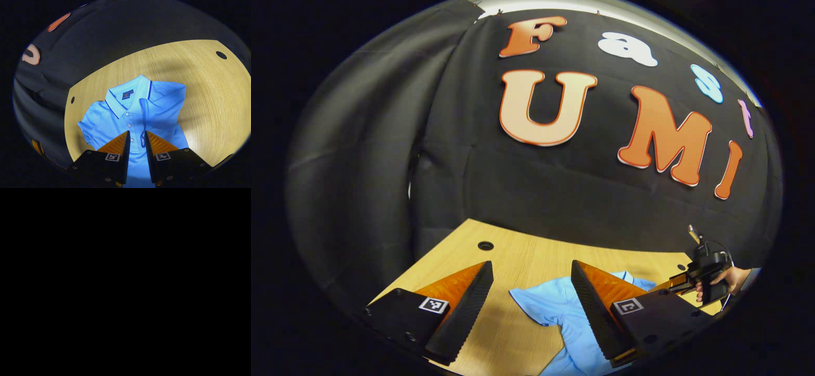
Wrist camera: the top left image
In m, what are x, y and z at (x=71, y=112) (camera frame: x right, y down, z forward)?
(-0.337, 0.126, 0.429)

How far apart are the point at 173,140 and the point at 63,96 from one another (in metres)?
0.709

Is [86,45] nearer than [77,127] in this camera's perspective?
Yes

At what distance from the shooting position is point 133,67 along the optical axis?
11.70 inches

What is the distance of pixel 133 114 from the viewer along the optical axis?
0.218 m

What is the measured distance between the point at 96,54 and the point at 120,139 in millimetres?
365

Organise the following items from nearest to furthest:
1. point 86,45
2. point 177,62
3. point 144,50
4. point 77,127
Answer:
point 177,62 → point 86,45 → point 144,50 → point 77,127

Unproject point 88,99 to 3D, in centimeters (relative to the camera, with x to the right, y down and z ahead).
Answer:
(-17.9, 2.8, 37.1)

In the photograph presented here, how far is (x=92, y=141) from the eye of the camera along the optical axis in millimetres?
252

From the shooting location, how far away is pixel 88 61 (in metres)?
0.347

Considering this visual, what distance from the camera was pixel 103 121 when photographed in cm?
25.3

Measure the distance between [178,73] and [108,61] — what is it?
1.021 ft

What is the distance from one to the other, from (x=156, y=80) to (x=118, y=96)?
0.425 ft

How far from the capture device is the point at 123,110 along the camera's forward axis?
238 mm

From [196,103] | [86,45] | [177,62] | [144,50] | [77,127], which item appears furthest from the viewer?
[77,127]

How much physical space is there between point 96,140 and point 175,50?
473 millimetres

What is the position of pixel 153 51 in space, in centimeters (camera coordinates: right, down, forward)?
(10.7, -19.5, 28.2)

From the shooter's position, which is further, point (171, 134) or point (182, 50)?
point (182, 50)

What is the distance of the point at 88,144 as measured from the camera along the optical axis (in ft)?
0.879

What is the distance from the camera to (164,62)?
23.9 centimetres

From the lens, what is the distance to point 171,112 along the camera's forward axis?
0.170 m

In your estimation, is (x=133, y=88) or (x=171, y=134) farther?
(x=133, y=88)
